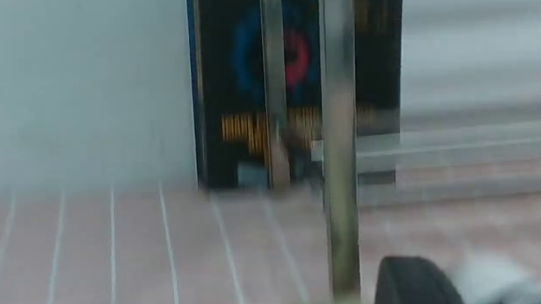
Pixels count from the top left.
**What's the depth of pixel x=278, y=44 in this frame?**
approx. 70.1 cm

**From this vantage point, how far off is pixel x=458, y=27?**
approx. 78.5 cm

**How far from pixel x=192, y=184 is pixel x=210, y=119?**
approx. 10.1 cm

**I want to know how far pixel x=192, y=184 is from the camera.**
approx. 80.5 cm

**How far apart, point to point, are pixel x=458, y=27 and pixel x=278, y=44?**
approx. 19.5 cm

**How far off is pixel x=311, y=261 from pixel x=104, y=223?**
approx. 20.4 cm

**Please verify whether the lens is less than 100 cm from pixel x=104, y=223. Yes or no?**
yes

